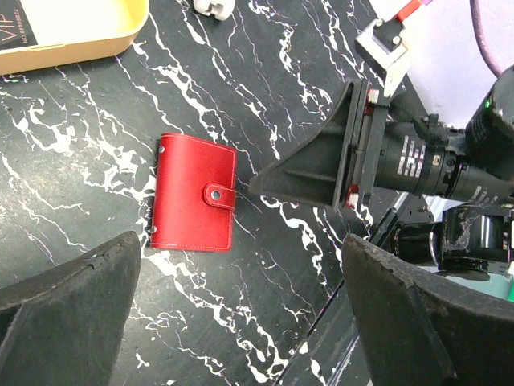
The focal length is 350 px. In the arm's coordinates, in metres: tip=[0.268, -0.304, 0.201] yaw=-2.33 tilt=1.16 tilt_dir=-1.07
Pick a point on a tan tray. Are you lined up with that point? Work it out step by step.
Tan tray: at (108, 40)
Spot straight below the gripper: (120, 249)
Offset right in the image ~ -0.033 m
Offset up in the image ~ 0.161 m
Image right, in the arm's axes = (cos(yaw), sin(yaw)) = (cos(-2.33), sin(-2.33)) = (-0.688, -0.725)
Image up, in the arm's axes = (-sin(yaw), cos(yaw)) = (0.725, -0.688)
Move = offset right * image right + offset up * image up = -0.033 * (-0.688, -0.725) + 0.161 * (0.725, -0.688) = (0.139, -0.087) m
Target = tip + move = (0.268, -0.304) + (0.139, -0.087) = (0.407, -0.391) m
Length of the move = sqrt(0.139**2 + (-0.087)**2) = 0.164 m
Lined up (within 0.02 m)? 0.164 >= 0.02, so no
